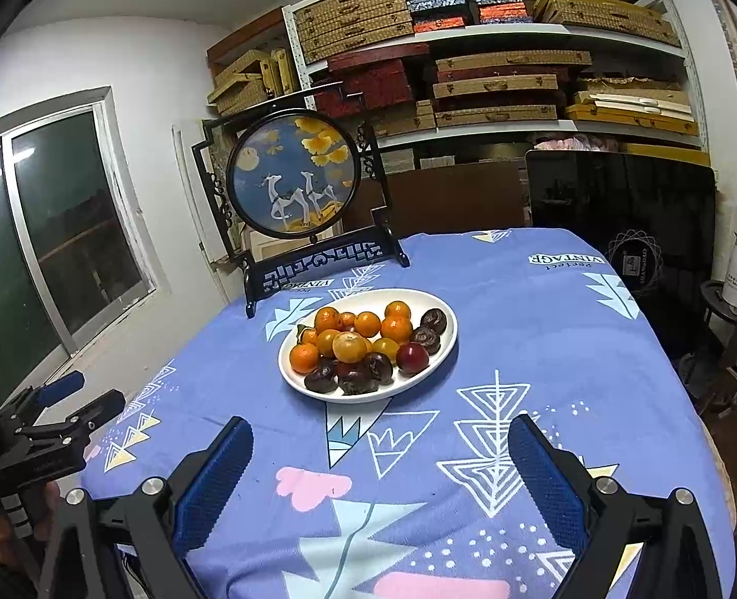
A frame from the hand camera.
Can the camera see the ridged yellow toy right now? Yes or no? No.
Which one is more in the foreground, the tablecloth @ (483, 313) or point (426, 448)? Write n/a for anything that's not in the picture. Point (426, 448).
